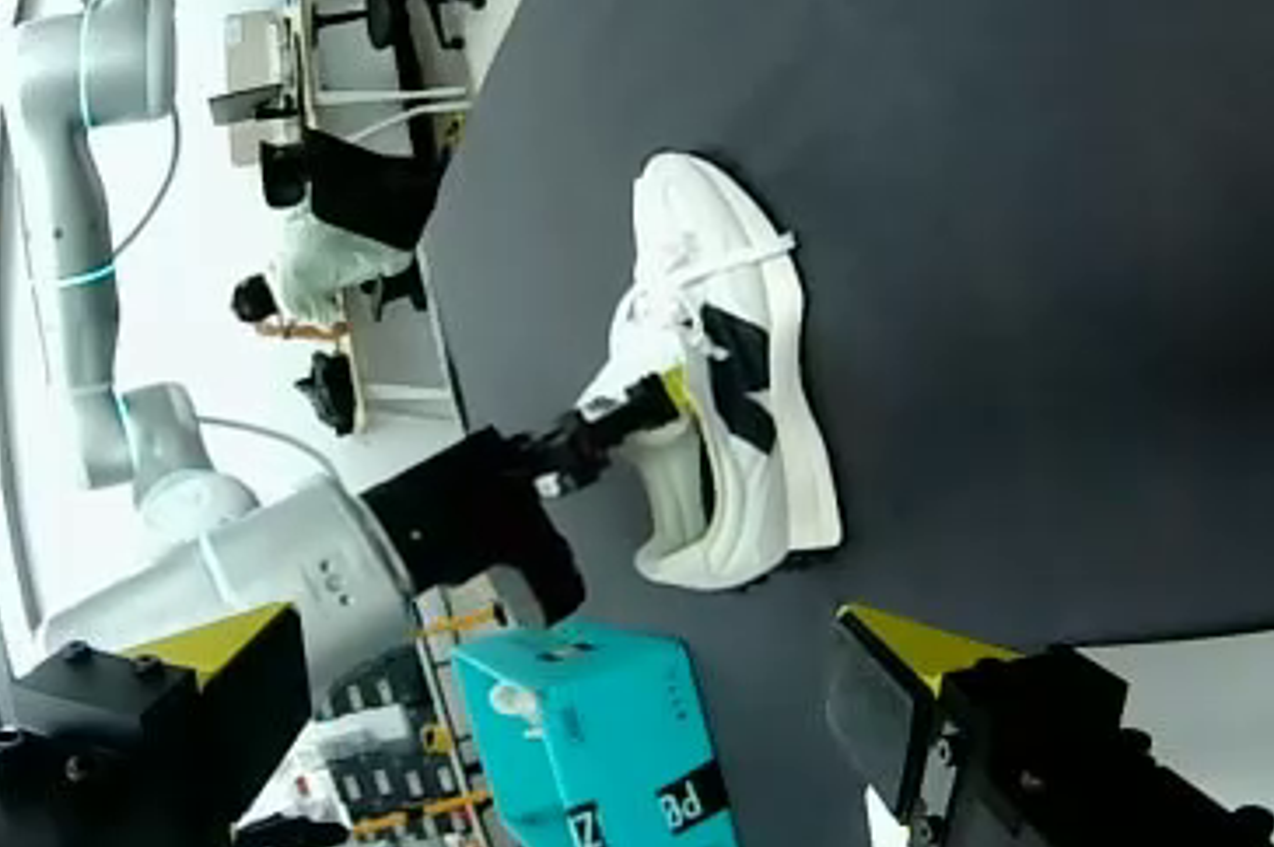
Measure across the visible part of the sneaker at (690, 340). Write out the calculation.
Physical span ≈ 28.2 cm
Endpoints: (660, 155), (732, 587)
Span in the image = sqrt((732 - 660)^2 + (587 - 155)^2) = 438 px
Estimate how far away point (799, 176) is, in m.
0.428
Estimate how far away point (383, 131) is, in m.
3.856
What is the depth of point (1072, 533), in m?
0.282
